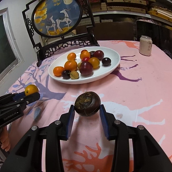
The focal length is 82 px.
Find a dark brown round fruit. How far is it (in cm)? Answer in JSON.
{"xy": [87, 104], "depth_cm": 11.1}
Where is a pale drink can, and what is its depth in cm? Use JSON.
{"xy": [145, 45], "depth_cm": 26.0}
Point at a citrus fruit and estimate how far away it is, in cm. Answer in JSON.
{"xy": [31, 89], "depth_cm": 15.1}
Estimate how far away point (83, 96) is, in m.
0.120
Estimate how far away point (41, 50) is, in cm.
43.0
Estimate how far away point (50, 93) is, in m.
0.222
